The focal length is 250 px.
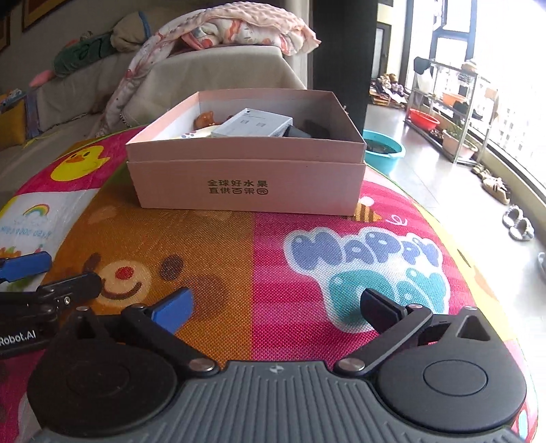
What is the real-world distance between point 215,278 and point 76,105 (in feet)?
4.467

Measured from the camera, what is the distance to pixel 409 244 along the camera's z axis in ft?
0.649

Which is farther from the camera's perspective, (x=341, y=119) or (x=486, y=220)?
(x=486, y=220)

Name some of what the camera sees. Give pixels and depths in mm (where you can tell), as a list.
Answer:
- teal basin (384, 150)
- metal shelf rack (447, 112)
- pink cardboard box (249, 184): 199 mm
- white flat box (253, 126): 263 mm
- colourful play mat (212, 245): 191 mm

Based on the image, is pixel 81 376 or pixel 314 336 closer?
pixel 81 376

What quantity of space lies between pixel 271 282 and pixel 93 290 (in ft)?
0.414

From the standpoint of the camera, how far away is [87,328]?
6.8cm

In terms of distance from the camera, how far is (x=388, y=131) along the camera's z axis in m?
2.019

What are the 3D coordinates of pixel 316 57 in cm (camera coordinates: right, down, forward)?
(14.5, -61.5, 75.0)

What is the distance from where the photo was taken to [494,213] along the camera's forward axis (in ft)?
3.783

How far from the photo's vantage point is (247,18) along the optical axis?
1.198 feet

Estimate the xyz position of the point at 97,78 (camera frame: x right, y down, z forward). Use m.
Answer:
(-0.841, -0.710, 0.812)

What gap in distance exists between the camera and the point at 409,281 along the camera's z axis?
166mm

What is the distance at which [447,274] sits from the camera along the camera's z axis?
182mm

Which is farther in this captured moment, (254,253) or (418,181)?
(418,181)

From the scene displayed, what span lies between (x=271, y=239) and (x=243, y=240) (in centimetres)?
2.1

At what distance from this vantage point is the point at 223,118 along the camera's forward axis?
33.9 centimetres

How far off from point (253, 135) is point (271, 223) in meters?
0.105
